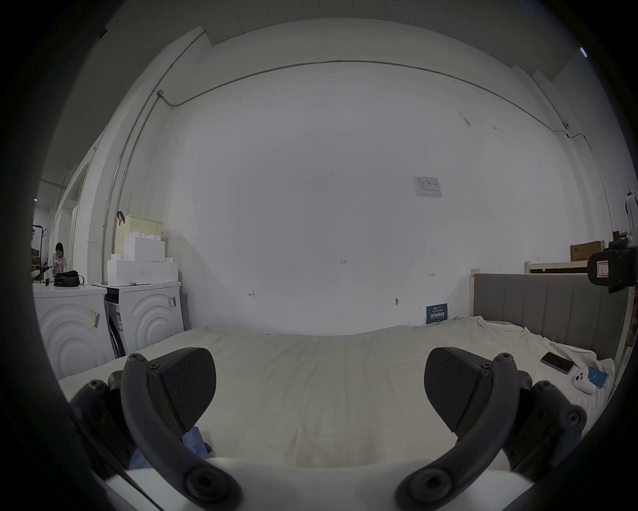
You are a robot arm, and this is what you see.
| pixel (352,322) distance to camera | 1166 millimetres |
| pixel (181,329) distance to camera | 1112 millimetres |
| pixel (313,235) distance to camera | 1231 millimetres |
